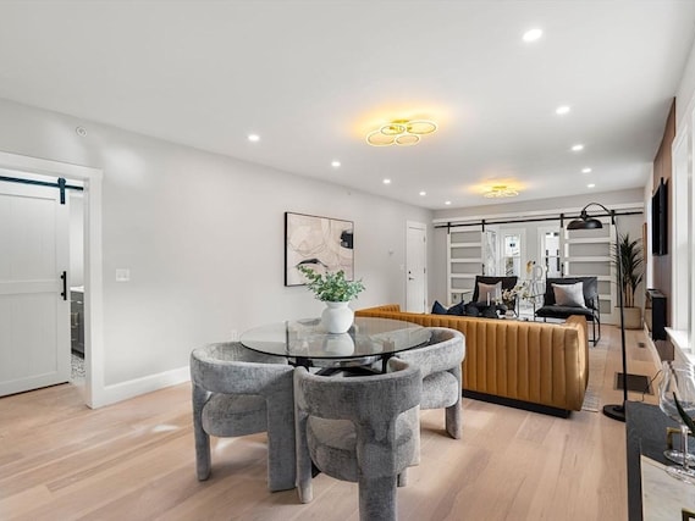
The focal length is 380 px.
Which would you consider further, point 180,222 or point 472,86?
point 180,222

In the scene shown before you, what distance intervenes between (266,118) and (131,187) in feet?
4.66

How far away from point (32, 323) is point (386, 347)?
143 inches

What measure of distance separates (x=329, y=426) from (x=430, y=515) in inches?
25.1

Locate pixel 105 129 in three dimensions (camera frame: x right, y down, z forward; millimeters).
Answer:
(-2114, -1143, 3344)

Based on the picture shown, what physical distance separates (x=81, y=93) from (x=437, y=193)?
5.34 meters

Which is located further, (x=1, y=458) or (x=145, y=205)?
(x=145, y=205)

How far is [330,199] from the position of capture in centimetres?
574

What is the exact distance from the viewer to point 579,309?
18.2 feet

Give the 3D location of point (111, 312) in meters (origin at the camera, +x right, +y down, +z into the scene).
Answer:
(-2.06, 0.46, 3.35)

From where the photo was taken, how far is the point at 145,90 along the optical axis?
2.71 m

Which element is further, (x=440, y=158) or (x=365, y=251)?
(x=365, y=251)

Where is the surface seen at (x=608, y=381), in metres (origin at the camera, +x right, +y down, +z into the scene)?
(2.57, 1.19, 3.71)

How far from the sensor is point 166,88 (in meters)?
2.68

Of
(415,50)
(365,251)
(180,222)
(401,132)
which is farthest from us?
(365,251)

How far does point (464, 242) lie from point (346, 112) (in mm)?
6012

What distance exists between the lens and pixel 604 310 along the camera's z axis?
22.9 ft

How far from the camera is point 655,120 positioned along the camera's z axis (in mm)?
3342

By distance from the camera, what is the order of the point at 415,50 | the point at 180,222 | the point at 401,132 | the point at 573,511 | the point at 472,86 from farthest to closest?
the point at 180,222 > the point at 401,132 > the point at 472,86 > the point at 415,50 > the point at 573,511

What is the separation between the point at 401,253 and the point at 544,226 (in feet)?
9.58

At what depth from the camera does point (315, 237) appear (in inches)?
212

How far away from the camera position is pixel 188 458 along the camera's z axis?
2.40 m

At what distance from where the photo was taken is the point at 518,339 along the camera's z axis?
3.00 m
